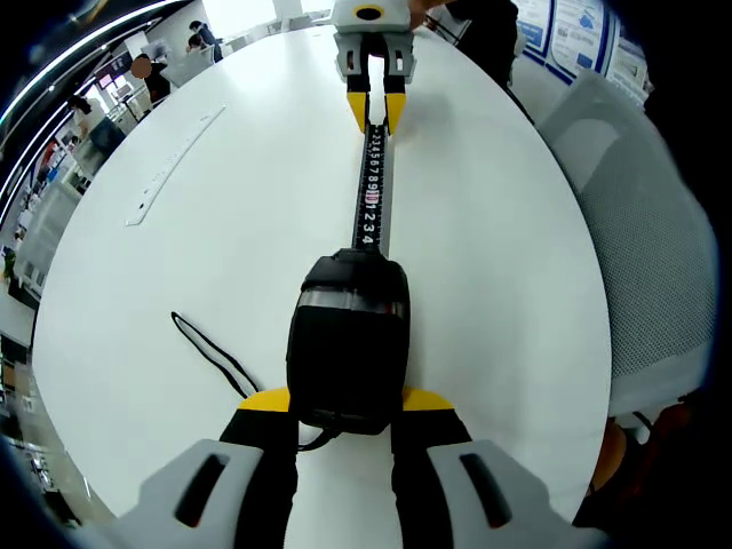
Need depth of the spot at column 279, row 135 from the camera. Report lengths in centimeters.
26 centimetres
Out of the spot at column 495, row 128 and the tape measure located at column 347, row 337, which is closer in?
The tape measure located at column 347, row 337
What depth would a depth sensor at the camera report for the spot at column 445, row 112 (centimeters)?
27 centimetres
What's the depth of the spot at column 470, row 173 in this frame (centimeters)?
21 centimetres
